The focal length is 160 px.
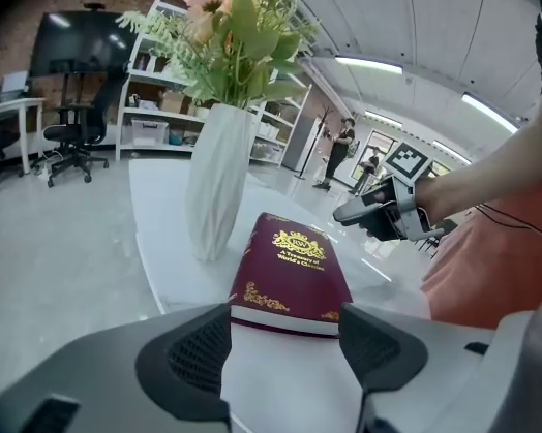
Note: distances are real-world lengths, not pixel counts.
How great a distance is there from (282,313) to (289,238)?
0.496 feet

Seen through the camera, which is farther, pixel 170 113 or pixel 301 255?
pixel 170 113

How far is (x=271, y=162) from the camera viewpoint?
392.0 cm

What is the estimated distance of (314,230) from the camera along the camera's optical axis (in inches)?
13.60

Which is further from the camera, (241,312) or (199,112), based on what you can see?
(199,112)

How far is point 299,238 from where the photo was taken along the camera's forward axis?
298 millimetres

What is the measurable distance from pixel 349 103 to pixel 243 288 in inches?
241.29

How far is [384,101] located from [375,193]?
204.07 inches

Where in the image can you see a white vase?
[216,174]

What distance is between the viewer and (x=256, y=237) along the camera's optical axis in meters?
0.267

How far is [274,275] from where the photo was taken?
0.661 ft

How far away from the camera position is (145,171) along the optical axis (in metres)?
0.442

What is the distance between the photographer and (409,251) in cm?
234.7

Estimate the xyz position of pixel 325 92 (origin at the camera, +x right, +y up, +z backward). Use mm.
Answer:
(1549, 3821, -3953)

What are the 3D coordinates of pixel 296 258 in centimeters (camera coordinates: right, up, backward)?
(4.0, -6.8, -24.3)

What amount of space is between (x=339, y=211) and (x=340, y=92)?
5.388m

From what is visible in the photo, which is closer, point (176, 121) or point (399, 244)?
point (176, 121)

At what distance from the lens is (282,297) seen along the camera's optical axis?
17.4cm
